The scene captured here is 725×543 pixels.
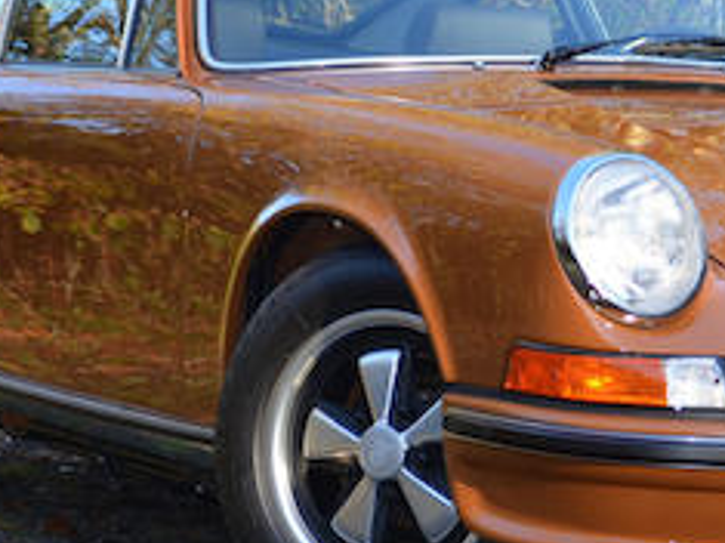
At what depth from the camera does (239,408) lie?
378cm

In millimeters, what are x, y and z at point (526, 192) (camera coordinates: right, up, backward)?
(255, 123, -3316)

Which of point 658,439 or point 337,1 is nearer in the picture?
point 658,439

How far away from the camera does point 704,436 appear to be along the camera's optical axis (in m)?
3.10

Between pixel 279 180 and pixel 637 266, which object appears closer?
pixel 637 266

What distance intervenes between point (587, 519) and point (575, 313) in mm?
318

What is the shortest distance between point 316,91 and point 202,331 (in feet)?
1.65

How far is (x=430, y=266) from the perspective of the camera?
11.2ft

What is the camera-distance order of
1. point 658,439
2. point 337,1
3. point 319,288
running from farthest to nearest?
point 337,1 → point 319,288 → point 658,439

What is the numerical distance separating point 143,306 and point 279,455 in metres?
0.63

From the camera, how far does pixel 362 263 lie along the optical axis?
360 cm

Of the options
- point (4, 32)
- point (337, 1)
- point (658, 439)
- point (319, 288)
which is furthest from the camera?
point (4, 32)

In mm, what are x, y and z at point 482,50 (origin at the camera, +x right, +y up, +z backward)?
(241, 445, -4273)

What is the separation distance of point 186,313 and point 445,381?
861 mm

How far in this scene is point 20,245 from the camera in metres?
4.73

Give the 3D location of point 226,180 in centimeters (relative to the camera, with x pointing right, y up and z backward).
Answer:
(-25, 17, -400)

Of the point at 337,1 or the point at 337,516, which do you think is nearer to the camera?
the point at 337,516

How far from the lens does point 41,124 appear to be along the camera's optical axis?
469 centimetres

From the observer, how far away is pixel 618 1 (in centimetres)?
458

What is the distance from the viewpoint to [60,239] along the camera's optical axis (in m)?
4.55

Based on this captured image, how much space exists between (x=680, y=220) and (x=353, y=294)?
0.62 m

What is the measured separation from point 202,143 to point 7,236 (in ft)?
2.76

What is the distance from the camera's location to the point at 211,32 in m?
4.39
